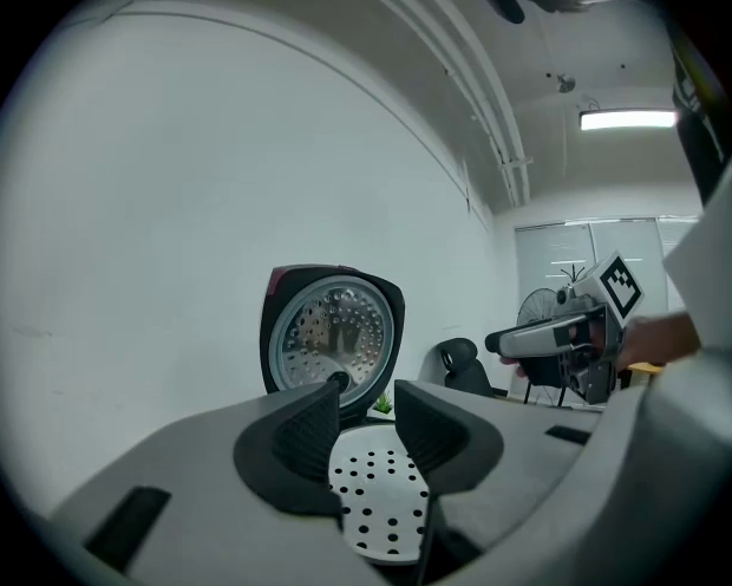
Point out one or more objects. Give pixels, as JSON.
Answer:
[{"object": "holed metal plate", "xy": [378, 502]}]

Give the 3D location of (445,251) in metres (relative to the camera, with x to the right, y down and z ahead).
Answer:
(0.467, -0.247, 0.975)

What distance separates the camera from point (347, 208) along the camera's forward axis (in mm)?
519

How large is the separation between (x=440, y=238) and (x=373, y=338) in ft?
2.74

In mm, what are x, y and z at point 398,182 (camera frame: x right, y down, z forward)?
(141, -484, 698)

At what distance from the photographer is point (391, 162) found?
674mm

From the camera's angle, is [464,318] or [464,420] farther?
[464,318]

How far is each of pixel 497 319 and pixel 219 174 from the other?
283.9 cm

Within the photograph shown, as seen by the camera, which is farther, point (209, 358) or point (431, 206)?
point (431, 206)

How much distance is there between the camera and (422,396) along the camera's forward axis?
8.5cm

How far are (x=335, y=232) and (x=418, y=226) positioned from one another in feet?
1.52

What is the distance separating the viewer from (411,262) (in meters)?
0.73

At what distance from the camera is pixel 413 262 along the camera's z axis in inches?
29.15

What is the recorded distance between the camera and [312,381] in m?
0.26

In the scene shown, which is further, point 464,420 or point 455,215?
point 455,215

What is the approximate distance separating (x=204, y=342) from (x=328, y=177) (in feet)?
1.73

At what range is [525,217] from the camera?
1926 mm

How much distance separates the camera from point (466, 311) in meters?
1.19
